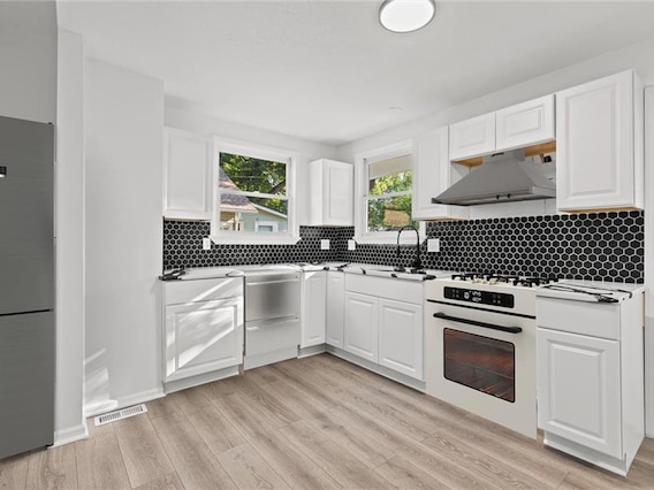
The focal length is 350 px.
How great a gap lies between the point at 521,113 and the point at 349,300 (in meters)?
2.21

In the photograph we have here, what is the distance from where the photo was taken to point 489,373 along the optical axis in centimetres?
239

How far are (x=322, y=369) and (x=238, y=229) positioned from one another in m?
1.78

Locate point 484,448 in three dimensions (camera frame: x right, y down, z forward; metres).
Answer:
(0.95, 1.22, 2.07)

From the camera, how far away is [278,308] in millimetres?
3525

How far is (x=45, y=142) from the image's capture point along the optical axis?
212 cm

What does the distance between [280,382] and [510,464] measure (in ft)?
6.17

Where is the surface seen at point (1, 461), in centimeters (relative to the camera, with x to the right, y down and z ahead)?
(-183, 122, 206)

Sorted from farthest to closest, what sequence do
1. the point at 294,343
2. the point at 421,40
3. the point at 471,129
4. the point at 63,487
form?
the point at 294,343
the point at 471,129
the point at 421,40
the point at 63,487

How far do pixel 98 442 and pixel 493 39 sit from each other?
3.55 m

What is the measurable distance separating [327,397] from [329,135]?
2936 millimetres

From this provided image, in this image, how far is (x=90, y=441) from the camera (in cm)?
225

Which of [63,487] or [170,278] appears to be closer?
[63,487]

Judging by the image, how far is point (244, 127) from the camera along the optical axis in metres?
3.96

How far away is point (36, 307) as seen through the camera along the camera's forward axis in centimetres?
212

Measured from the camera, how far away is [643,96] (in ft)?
7.05

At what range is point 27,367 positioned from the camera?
209 cm

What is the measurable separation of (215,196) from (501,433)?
328 cm

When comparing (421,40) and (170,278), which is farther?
(170,278)

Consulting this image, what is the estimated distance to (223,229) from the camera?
12.7 ft

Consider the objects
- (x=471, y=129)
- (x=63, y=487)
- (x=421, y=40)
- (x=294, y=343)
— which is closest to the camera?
(x=63, y=487)

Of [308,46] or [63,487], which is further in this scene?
[308,46]

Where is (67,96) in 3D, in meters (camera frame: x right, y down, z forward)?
(-1.62, -0.93, 2.27)
